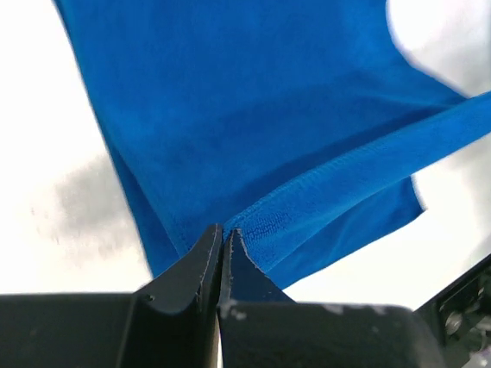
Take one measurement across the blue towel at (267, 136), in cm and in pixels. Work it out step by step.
Physical size ≈ 27.4 cm
Endpoints: (103, 136), (481, 136)
Apparent size = 481 − 103 = 378 px
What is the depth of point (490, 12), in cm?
43.4
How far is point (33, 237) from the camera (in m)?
0.227
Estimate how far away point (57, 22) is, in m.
0.222
